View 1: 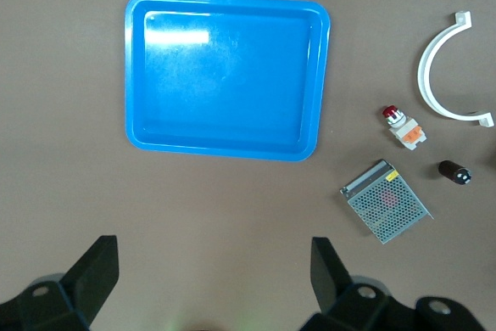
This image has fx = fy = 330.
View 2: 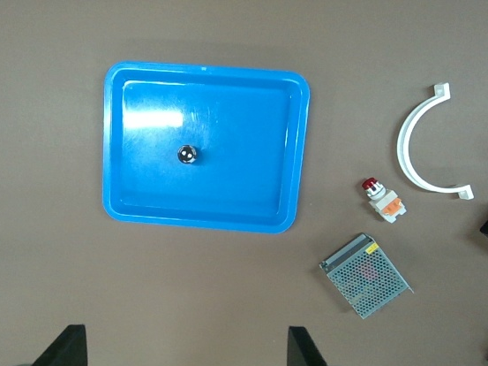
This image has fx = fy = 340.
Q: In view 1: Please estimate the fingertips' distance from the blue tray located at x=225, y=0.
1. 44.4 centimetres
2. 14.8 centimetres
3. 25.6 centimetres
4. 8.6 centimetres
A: 1
